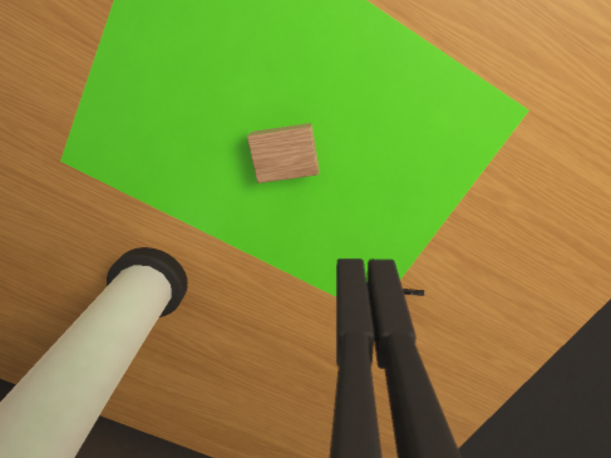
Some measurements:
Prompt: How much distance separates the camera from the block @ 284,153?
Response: It's about 403 mm away.

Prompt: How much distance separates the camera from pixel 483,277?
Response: It's about 480 mm away.

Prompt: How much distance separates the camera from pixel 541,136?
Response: It's about 403 mm away.

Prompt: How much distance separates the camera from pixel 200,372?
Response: It's about 570 mm away.

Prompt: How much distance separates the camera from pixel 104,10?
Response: It's about 381 mm away.

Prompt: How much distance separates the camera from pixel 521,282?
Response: It's about 480 mm away.

